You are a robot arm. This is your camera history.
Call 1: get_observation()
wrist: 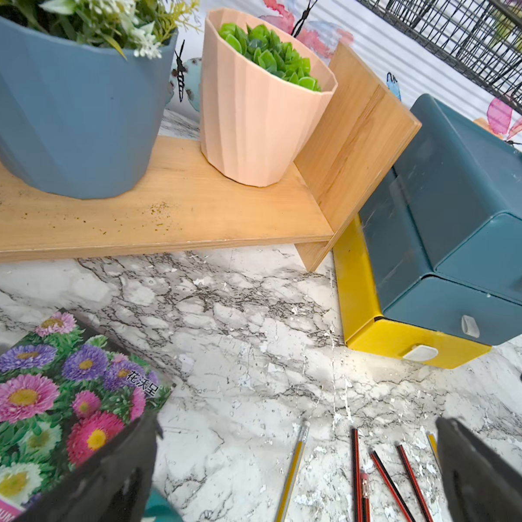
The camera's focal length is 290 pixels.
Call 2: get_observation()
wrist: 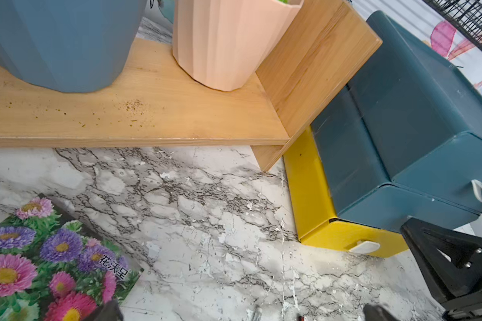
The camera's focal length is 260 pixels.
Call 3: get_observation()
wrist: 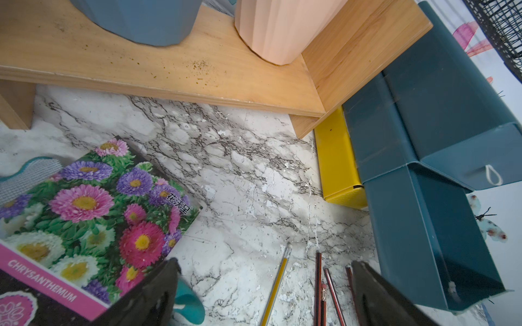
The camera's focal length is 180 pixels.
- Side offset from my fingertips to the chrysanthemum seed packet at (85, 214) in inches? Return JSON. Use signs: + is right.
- {"right_in": -5.8}
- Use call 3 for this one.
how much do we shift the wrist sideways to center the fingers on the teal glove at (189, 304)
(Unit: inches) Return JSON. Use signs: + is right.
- {"right_in": -2.6}
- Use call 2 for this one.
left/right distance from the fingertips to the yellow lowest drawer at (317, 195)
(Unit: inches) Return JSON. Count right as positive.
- {"right_in": 4.0}
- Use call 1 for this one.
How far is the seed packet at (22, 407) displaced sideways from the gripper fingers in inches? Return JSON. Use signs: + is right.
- {"right_in": -7.2}
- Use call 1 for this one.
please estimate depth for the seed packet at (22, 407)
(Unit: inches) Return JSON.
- {"value_in": 7.8}
